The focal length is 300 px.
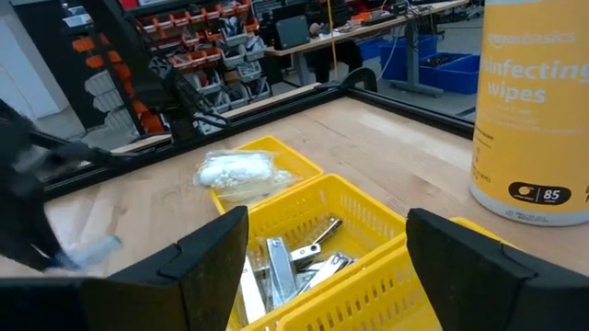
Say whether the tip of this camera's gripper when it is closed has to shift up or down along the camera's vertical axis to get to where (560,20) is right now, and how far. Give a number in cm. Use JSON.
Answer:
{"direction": "up", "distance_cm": 11.2}

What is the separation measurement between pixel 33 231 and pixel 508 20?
421 millimetres

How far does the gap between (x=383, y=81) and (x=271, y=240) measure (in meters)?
3.377

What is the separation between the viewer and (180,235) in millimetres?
365

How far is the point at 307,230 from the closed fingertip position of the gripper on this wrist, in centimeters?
20.0

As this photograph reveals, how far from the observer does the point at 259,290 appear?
24.2 centimetres

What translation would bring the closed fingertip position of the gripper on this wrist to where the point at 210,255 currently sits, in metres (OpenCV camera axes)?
(-0.031, 0.002, -0.038)

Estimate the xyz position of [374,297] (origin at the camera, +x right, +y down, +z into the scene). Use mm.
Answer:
(51, 85, 193)

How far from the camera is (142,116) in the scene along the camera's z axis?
7.877ft

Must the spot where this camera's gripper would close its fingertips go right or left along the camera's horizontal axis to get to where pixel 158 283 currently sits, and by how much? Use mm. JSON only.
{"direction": "left", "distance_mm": 36}

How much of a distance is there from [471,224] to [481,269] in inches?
6.22

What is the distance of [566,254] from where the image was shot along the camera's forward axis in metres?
0.228

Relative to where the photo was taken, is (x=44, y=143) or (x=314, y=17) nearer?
(x=44, y=143)

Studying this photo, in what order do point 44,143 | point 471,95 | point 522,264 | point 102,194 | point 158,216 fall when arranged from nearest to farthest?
1. point 522,264
2. point 44,143
3. point 158,216
4. point 102,194
5. point 471,95

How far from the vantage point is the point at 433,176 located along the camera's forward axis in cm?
35.7

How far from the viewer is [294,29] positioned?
2.099m

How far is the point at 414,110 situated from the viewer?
1.668 feet

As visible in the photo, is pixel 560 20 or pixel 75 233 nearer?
pixel 560 20

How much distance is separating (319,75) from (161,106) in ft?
7.427

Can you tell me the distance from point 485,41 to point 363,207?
0.552 feet

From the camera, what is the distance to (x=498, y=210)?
0.276 meters

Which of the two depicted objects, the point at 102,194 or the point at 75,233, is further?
the point at 102,194

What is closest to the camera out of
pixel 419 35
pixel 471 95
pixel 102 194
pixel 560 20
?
pixel 560 20

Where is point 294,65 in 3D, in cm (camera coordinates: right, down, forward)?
(-1.4, -86.3, 251.9)

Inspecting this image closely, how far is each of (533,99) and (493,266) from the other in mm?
218

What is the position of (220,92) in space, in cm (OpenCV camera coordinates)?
(-53.0, -52.9, 209.4)

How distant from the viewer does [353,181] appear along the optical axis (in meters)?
0.385
